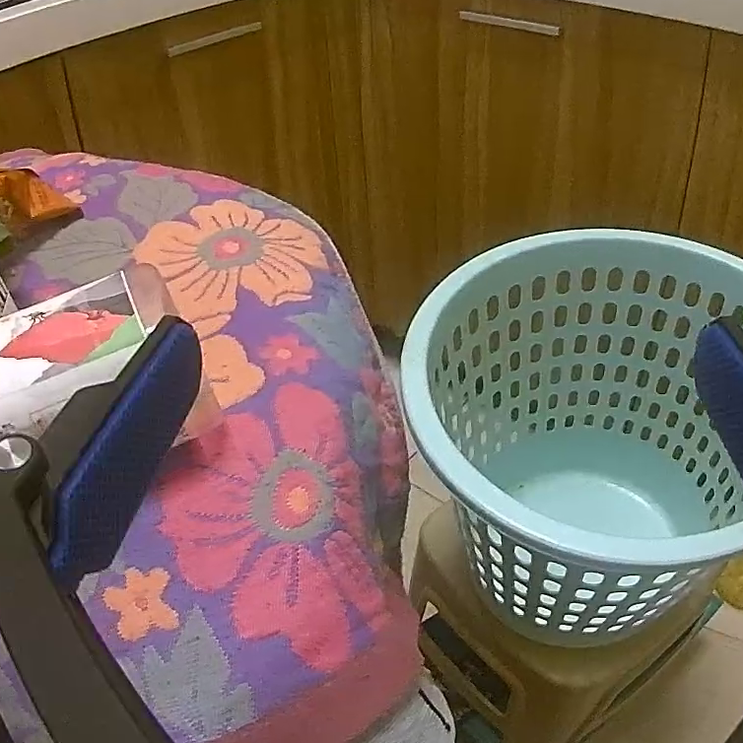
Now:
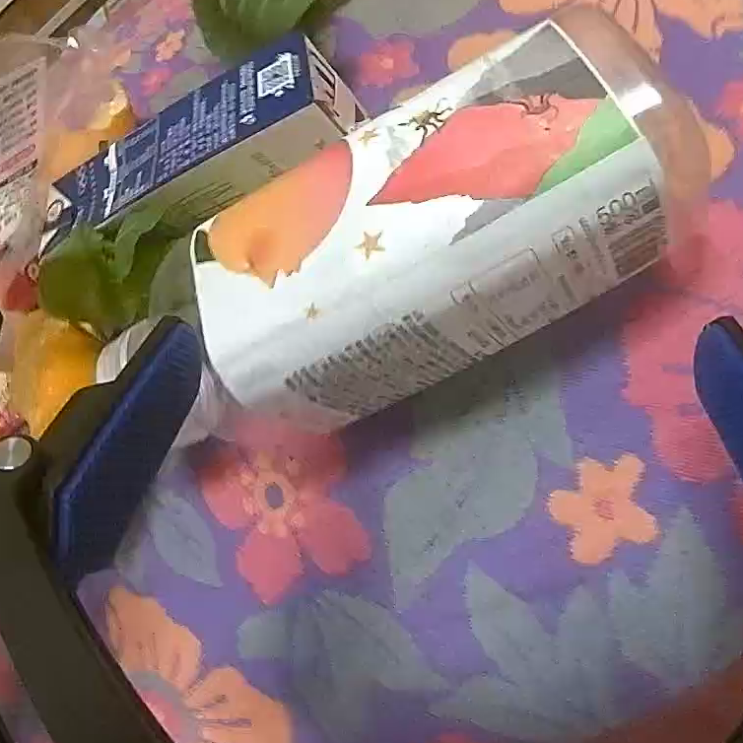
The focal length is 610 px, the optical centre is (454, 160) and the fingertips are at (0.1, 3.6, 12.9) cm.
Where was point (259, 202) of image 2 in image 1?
out of view
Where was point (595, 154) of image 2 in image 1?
[119, 346]
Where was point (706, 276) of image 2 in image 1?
[224, 458]
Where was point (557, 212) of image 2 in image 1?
[92, 376]
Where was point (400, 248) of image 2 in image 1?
[4, 382]
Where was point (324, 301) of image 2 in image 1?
out of view
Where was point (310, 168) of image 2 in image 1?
out of view
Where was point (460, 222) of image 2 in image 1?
[39, 373]
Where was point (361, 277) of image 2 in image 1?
out of view
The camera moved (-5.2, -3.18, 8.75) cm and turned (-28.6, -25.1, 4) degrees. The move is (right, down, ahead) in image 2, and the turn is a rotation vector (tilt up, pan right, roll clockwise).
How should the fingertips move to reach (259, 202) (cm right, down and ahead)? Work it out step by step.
In image 1: out of view, so can't triangulate
Estimated depth ≈ 14.9 cm
Right of the camera ≈ -4.9 cm
Down from the camera ≈ 1.1 cm
From the fingertips = (right, down, depth) - fingertips = (-4.9, 1.1, 14.9) - (0.1, 3.6, 12.9) = (-5.0, -2.5, 2.0) cm
Would closing now pinch that exact spot? no
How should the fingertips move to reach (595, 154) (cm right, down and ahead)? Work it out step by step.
In image 1: (119, 346)
Lens distortion: too large to triangulate
Estimated depth ≈ 12.3 cm
Right of the camera = (x - centre x) * depth / focal length = (595 - 454) * 12.3 / 610 = 2.8 cm
Down from the camera = (y - centre y) * depth / focal length = (154 - 160) * 12.3 / 610 = -0.1 cm
From the fingertips = (right, down, depth) - fingertips = (2.8, -0.1, 12.3) - (0.1, 3.6, 12.9) = (2.7, -3.7, -0.6) cm
Would closing now pinch that exact spot? no
